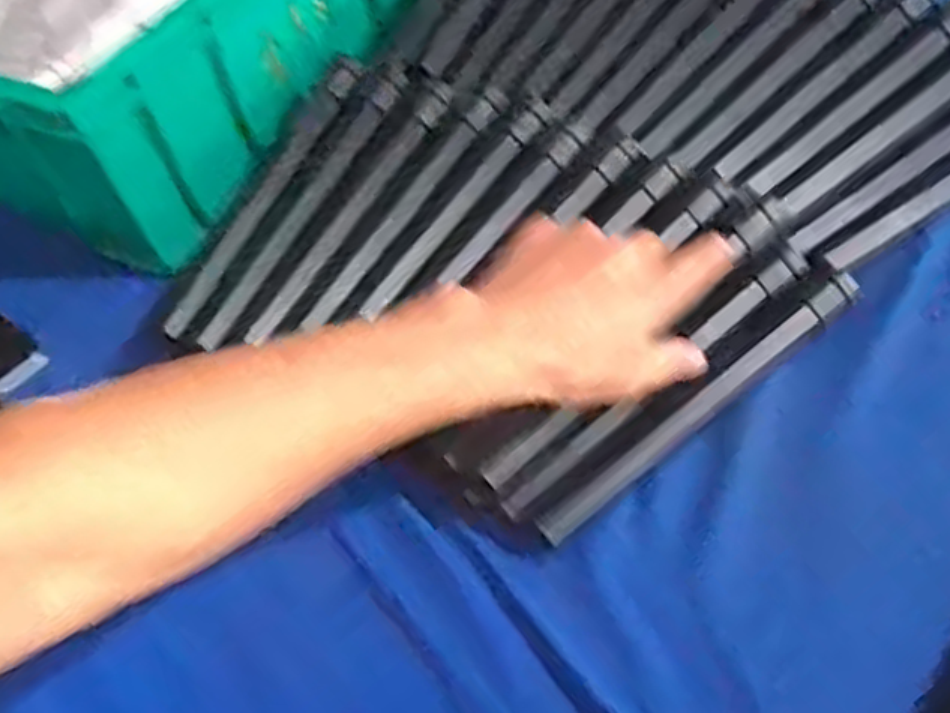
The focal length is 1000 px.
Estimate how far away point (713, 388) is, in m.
0.570
